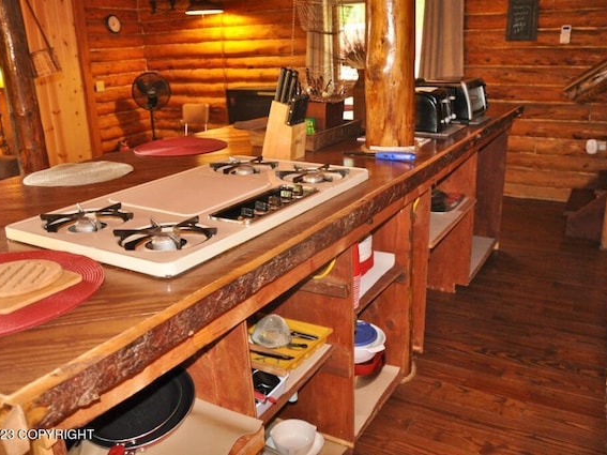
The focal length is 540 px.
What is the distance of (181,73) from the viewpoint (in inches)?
271

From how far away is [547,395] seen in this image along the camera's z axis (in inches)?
87.4

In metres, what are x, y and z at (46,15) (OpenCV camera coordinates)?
(-2.62, -2.17, 5.54)

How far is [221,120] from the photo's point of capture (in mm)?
6769

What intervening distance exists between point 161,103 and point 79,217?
5170 mm

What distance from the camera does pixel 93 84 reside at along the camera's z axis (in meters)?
6.23

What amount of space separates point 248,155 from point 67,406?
57.3 inches

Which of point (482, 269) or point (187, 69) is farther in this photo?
point (187, 69)

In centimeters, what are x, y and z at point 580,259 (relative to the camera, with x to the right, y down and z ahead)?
(186, 22, 356)

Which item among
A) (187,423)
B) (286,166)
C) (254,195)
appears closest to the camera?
(187,423)

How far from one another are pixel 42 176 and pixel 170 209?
2.60 feet

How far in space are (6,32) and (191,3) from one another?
3185mm

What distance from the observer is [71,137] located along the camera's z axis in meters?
5.93

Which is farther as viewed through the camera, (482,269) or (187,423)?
(482,269)

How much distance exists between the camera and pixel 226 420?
1236mm

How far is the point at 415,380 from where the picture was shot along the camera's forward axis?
2.35 m

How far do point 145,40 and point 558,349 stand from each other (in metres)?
6.30

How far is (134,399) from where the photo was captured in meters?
1.30

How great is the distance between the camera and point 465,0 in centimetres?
492

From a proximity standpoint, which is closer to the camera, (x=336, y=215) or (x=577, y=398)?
(x=336, y=215)

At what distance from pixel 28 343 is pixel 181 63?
6.54m

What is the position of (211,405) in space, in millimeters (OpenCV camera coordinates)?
(-223, 430, 1305)

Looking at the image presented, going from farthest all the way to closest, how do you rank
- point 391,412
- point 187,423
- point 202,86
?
point 202,86, point 391,412, point 187,423
